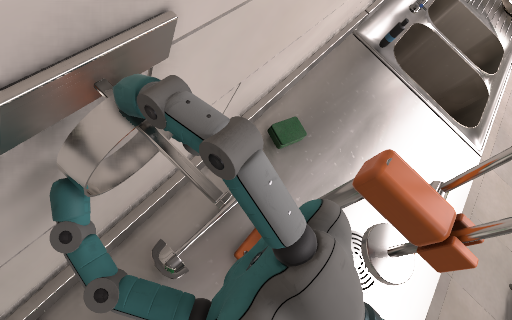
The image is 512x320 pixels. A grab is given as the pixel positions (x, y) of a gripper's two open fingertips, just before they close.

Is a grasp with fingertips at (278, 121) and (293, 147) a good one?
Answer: Yes

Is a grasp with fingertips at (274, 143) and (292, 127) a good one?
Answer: No

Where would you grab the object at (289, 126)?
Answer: [[282, 119], [300, 145]]

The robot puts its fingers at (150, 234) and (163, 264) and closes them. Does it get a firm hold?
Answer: No

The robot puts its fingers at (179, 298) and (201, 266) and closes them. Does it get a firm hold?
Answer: No

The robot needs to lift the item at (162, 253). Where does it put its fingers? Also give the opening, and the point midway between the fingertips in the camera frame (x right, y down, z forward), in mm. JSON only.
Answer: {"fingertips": [[154, 274], [177, 252]], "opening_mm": 56, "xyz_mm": [-168, 194, 617]}

